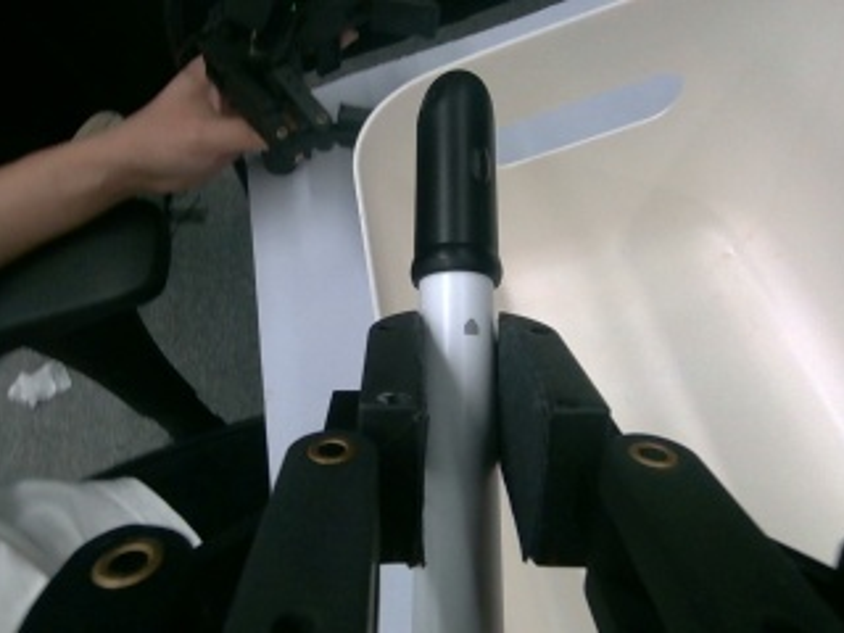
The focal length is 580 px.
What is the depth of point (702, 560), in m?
0.052
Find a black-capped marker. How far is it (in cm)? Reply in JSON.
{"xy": [454, 209], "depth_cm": 10.2}
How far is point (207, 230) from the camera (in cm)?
133.7
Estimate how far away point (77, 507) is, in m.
0.417
